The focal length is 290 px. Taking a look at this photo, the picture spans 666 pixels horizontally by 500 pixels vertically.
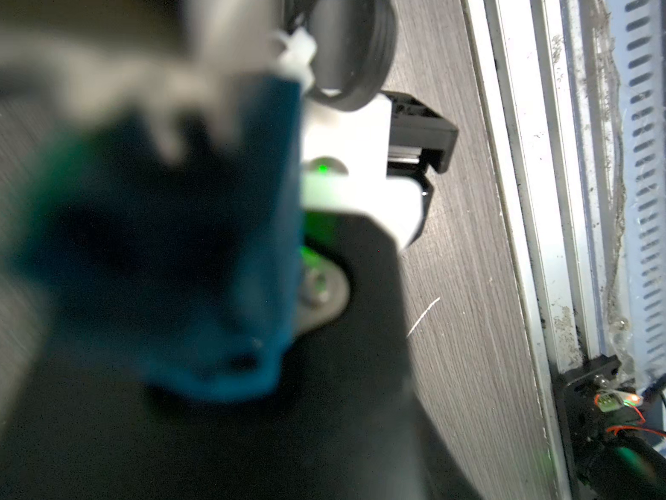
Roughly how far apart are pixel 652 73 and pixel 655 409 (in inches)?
9.42

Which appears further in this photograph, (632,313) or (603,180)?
(632,313)

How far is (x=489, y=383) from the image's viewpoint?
24.8cm

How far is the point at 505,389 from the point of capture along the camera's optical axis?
0.828ft

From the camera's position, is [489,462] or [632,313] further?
[489,462]

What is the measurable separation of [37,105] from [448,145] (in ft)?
0.69

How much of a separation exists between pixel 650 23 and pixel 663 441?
304 mm

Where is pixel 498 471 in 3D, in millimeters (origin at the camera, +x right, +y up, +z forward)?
(158, -196, 278)

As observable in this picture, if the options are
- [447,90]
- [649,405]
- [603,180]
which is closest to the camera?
[447,90]

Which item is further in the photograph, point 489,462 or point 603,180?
point 489,462

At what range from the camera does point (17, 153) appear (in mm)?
159

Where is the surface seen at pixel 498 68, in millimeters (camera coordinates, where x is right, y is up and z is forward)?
(107, 110, 180)

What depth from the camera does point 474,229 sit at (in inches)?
8.20

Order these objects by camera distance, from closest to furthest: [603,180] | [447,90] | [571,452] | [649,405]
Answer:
1. [447,90]
2. [603,180]
3. [649,405]
4. [571,452]

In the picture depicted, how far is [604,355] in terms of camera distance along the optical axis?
25.4 cm

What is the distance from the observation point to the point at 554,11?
17.3 centimetres

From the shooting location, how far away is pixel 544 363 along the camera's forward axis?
0.816ft

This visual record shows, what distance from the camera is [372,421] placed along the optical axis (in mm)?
29

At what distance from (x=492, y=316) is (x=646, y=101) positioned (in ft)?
0.58

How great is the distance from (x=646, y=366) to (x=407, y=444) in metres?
0.37

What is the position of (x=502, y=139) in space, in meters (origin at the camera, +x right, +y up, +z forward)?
(0.116, 0.071, 0.193)

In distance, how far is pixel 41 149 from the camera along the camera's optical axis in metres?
0.16

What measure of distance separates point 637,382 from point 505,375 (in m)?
0.13
